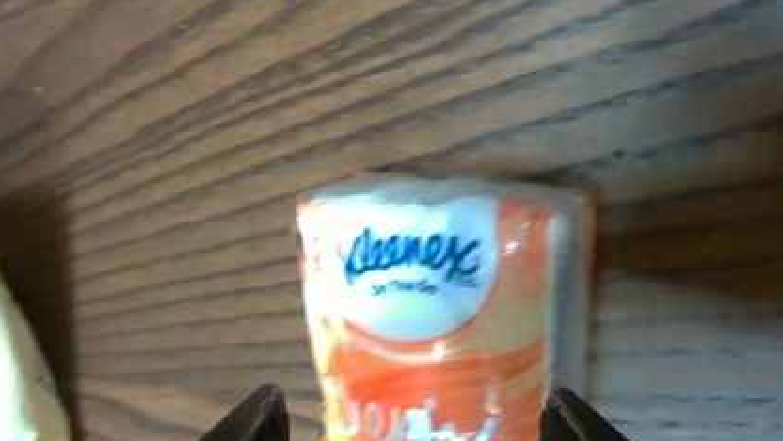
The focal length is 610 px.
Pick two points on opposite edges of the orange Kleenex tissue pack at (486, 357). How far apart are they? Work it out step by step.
Physical size ≈ 5.2 cm
Endpoints: (315, 357), (584, 357)
Size in pixels = 584 - 315 = 269 px
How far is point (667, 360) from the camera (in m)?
0.116
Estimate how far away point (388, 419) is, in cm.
11.1
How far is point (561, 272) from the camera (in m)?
0.108
